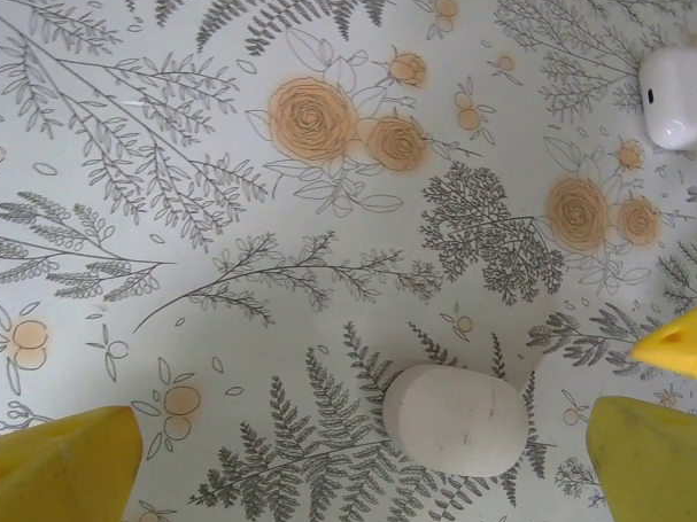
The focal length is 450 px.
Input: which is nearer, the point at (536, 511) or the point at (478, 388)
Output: The point at (478, 388)
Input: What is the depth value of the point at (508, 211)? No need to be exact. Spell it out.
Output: Nine inches
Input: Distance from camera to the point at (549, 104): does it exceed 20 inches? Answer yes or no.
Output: No
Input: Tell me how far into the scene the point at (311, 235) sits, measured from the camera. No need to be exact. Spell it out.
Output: Eight inches
